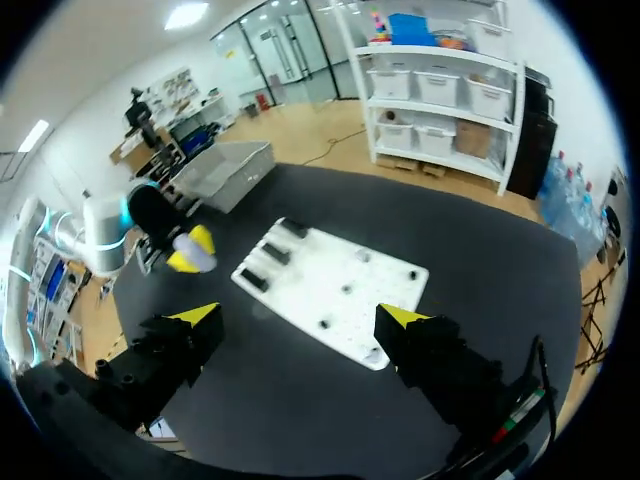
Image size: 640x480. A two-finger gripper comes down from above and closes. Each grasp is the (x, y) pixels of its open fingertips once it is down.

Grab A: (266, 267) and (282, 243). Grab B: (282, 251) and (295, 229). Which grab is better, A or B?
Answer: A

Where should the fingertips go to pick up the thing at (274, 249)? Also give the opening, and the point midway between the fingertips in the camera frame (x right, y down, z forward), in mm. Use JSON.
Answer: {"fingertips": [[271, 266], [284, 246]], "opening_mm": 44, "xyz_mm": [-51, 40, 364]}

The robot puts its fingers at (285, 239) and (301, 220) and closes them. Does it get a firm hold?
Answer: Yes

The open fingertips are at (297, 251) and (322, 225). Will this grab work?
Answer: No

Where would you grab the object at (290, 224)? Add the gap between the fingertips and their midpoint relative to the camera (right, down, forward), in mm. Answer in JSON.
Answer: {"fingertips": [[287, 241], [305, 221]], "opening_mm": 53, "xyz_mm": [-20, -4, 389]}

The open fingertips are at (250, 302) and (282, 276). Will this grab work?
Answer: Yes

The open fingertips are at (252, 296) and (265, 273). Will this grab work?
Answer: Yes

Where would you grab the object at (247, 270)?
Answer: [[252, 294], [266, 275]]

